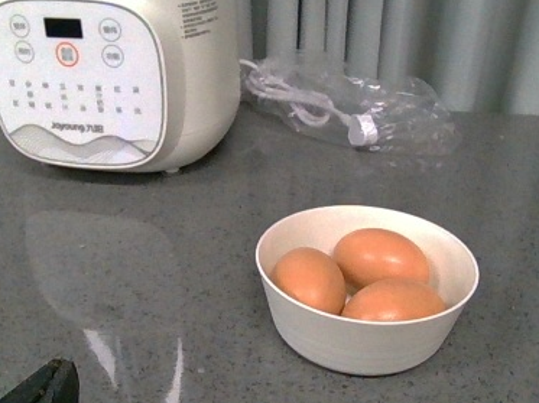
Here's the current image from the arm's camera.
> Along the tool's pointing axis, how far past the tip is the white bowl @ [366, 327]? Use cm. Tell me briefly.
Roughly 13.8 cm.
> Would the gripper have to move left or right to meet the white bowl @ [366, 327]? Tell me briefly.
Confirmed: right.
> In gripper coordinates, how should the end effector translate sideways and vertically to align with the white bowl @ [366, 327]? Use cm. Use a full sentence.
Move the gripper 4.4 cm to the right and 9.7 cm down.
